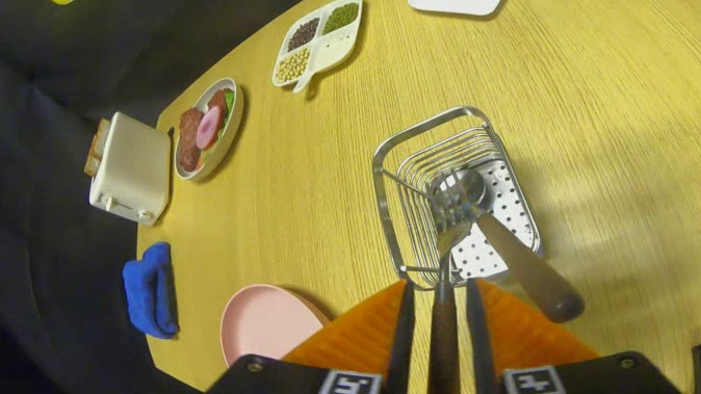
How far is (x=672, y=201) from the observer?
155 millimetres

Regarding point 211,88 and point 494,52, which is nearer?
point 494,52

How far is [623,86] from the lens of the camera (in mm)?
193

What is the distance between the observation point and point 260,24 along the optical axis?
66.1cm

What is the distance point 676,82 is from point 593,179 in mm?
125

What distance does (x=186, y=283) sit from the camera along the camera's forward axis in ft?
1.65

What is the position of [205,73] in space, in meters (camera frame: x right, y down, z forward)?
(-0.402, -0.342, 0.789)

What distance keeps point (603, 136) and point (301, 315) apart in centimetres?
32.9

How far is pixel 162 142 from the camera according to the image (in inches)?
27.31

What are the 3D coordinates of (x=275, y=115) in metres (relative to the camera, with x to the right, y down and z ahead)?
(-0.115, -0.130, 0.482)

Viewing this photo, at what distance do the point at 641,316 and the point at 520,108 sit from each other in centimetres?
21.5

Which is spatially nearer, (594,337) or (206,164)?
(594,337)

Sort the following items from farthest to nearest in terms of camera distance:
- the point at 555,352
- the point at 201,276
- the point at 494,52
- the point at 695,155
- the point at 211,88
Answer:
the point at 211,88 → the point at 201,276 → the point at 494,52 → the point at 695,155 → the point at 555,352

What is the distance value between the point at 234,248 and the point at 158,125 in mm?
688

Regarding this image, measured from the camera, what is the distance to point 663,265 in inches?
5.94

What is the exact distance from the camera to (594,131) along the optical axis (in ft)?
0.67

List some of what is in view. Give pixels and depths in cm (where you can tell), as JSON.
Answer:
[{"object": "plate", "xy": [265, 323], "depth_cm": 35.4}, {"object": "holder", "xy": [455, 200], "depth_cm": 23.3}, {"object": "spoon", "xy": [495, 225]}, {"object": "bench", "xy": [651, 106], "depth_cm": 17.5}]

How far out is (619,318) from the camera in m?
0.16
